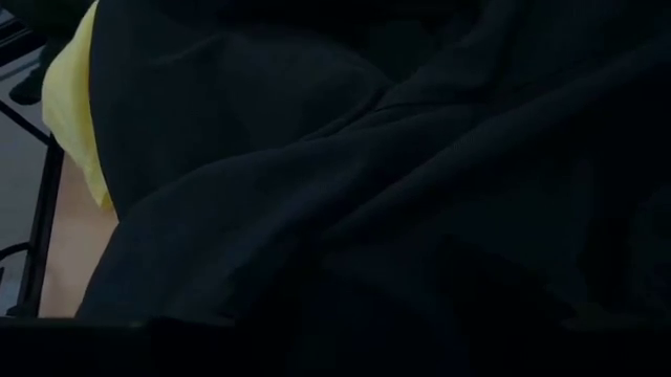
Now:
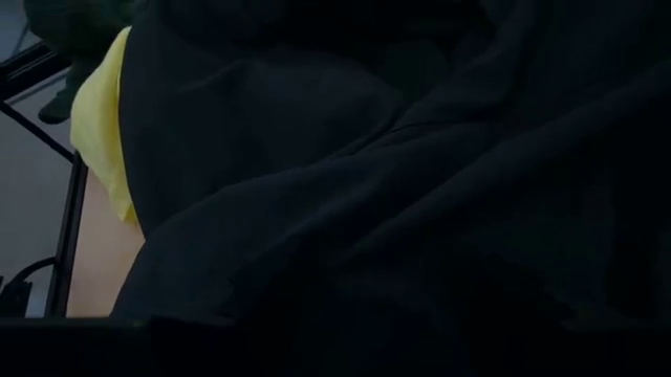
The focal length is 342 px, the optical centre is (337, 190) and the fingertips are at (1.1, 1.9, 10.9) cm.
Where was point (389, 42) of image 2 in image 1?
[375, 22]
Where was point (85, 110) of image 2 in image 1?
[56, 84]
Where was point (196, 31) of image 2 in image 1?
[173, 4]
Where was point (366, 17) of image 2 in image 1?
out of view
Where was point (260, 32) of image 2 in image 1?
[241, 7]
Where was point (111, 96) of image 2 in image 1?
[83, 72]
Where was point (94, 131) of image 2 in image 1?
[67, 108]
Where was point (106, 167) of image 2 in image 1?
[80, 147]
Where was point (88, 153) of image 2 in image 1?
[61, 132]
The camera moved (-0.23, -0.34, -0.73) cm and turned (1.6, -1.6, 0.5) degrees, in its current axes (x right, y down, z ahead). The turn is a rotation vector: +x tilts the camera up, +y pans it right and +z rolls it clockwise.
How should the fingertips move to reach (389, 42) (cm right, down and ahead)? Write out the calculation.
In image 1: (375, 22)
Lens distortion: small, but there's too little parallax to triangulate reliably
Estimated depth ≈ 19.5 cm
Right of the camera = (x − centre x) × depth ÷ focal length = (389 − 337) × 19.5 ÷ 342 = 3.0 cm
Down from the camera = (y − centre y) × depth ÷ focal length = (42 − 190) × 19.5 ÷ 342 = -8.4 cm
Offset = (right, down, depth) − fingertips = (3.0, -8.4, 19.5) − (1.1, 1.9, 10.9) = (1.9, -10.3, 8.6) cm
Would closing now pinch that exact spot? no
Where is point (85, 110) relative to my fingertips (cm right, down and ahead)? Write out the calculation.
In image 1: (56, 84)
Lens distortion: small
Without the rotation = (56, 84) rotated by (-1.6, 1.6, -0.5) degrees = (73, 99)
Parallax in x = 73 − 85 = -12 px
Pixels from centre = 73 − 337 = -264 px
Depth = (focal length × move right − pixels from centre × move ahead) ÷ parallax = (342 × (-0.23) − (-264) × (-0.73)) ÷ (-12) = (-78.66 − 192.72) ÷ (-12) = -271.38 ÷ (-12) = 22.6 cm
Right of the camera ≈ -16.9 cm
Down from the camera ≈ -5.4 cm
Offset = (right, down, depth) − fingertips = (-16.9, -5.4, 22.6) − (1.1, 1.9, 10.9) = (-18.0, -7.3, 11.7) cm
Would closing now pinch that exact spot? no
